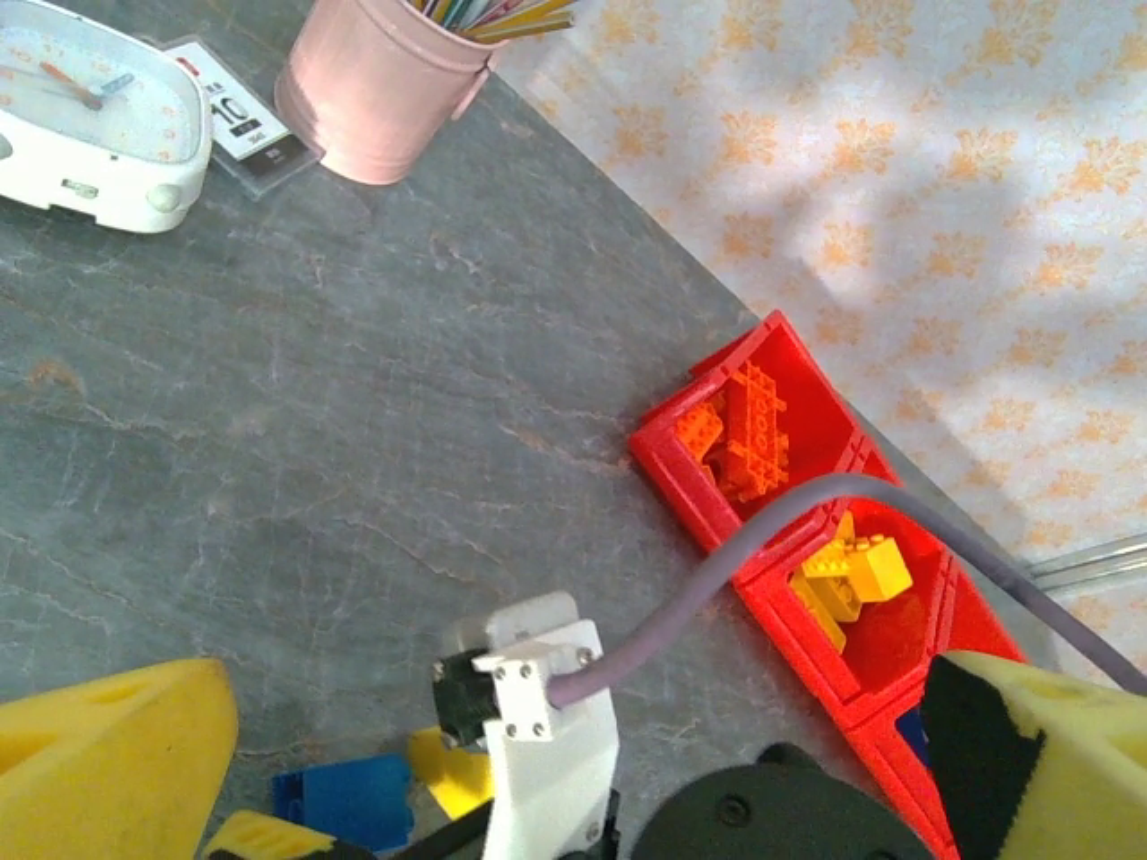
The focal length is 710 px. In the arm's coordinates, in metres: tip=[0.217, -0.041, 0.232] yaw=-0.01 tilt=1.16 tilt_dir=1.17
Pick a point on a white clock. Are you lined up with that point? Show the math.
White clock: at (104, 120)
Spot straight below the gripper: (159, 801)
Gap right in the image ≈ -0.101 m
Gap up in the image ≈ 0.250 m
Image right, in the arm's axes = (cos(yaw), sin(yaw)) = (cos(-0.01), sin(-0.01)) = (1.000, -0.010)
Image up, in the arm's axes = (-sin(yaw), cos(yaw)) = (0.010, 1.000)
Move = gap right * image right + gap up * image up = -0.101 * (1.000, -0.010) + 0.250 * (0.010, 1.000) = (-0.099, 0.251) m
New position = tip + move = (0.217, -0.041) + (-0.099, 0.251) = (0.118, 0.210) m
Length of the move = sqrt((-0.099)^2 + 0.251^2) = 0.270 m
Lined up (within 0.02 m)? 0.270 >= 0.02, so no
